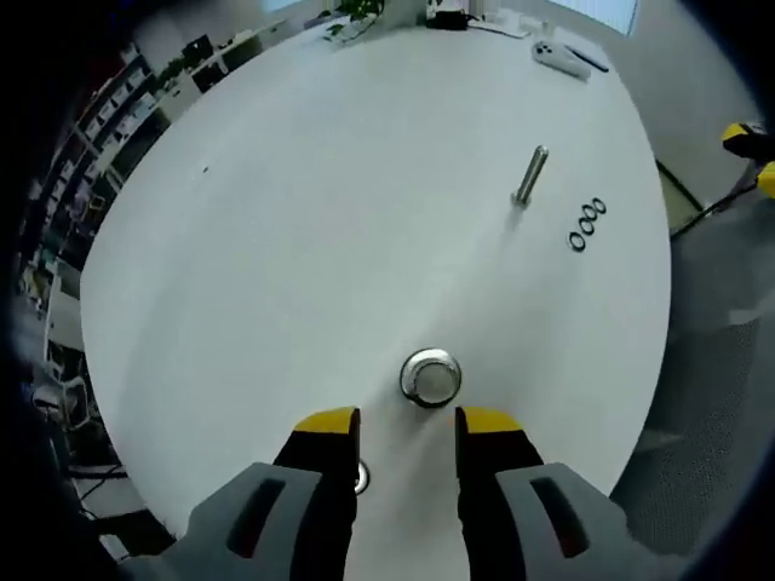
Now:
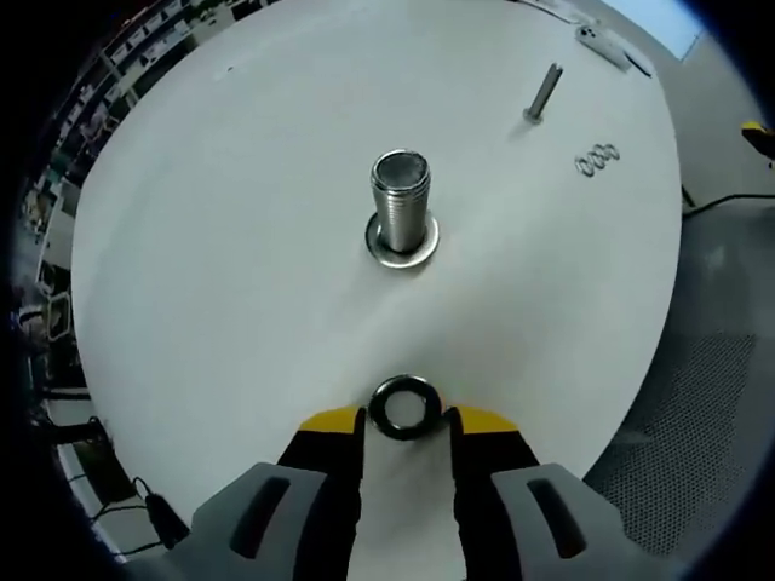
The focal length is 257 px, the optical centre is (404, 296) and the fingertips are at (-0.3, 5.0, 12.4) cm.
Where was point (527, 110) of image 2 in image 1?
[514, 196]
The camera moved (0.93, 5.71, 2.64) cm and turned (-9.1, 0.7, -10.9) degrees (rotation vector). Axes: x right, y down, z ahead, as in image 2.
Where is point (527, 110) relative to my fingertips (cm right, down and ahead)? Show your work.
In image 1: (514, 196)
Lens distortion: too large to triangulate
Depth by eye ≈ 15.5 cm
Right of the camera ≈ 10.2 cm
Down from the camera ≈ -15.5 cm
From the fingertips = (right, down, depth) − fingertips = (10.2, -15.5, 15.5) − (-0.3, 5.0, 12.4) = (10.5, -20.5, 3.1) cm
Between the fingers? no
